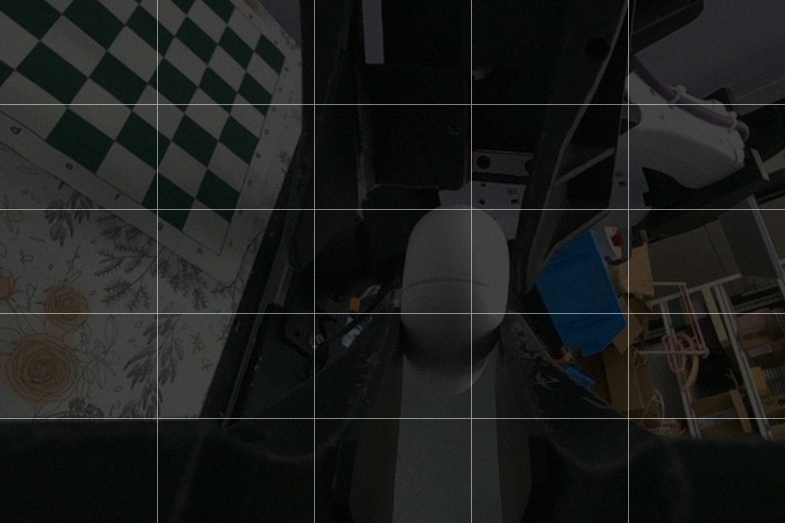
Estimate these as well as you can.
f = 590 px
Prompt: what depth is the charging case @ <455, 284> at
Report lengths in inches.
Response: Around 4.9 inches.

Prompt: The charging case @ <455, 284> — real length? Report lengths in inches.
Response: About 1.7 inches.

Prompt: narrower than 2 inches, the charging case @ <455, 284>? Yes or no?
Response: yes

